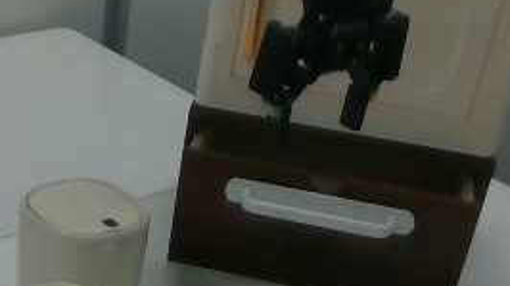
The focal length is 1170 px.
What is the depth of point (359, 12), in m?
0.929
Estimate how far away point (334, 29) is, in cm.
95.7
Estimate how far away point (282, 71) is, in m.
0.948
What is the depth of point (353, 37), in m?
0.974
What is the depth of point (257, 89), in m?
0.967
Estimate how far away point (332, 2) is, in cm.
93.0
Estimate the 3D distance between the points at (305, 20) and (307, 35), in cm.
1.4
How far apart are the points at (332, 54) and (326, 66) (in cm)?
1.1
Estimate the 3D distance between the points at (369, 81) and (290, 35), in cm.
11.6
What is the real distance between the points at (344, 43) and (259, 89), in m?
0.078
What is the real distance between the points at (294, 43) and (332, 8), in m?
0.040
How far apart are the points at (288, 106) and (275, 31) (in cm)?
6.6
